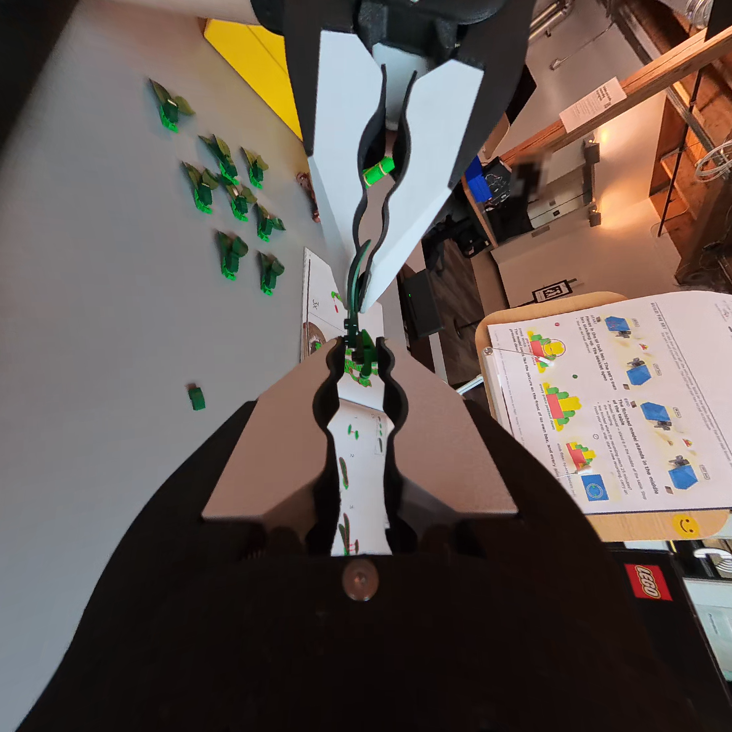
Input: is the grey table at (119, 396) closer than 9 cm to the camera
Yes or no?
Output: No.
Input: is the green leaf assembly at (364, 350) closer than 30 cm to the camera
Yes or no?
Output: Yes.
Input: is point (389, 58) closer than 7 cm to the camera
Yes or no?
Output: No.
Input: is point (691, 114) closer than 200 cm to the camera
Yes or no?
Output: No.
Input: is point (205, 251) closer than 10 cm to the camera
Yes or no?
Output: No.
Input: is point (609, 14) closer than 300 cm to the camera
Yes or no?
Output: No.
